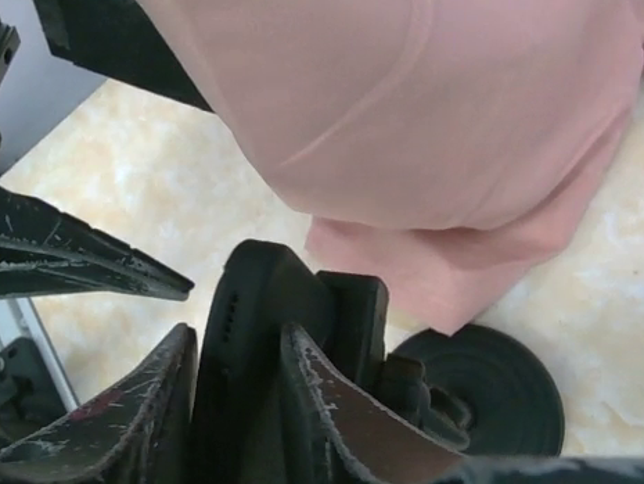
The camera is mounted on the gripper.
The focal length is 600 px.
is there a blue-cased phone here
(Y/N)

N

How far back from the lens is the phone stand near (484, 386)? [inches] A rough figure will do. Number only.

14

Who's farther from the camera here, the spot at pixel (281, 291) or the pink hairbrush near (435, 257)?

can't see any pink hairbrush

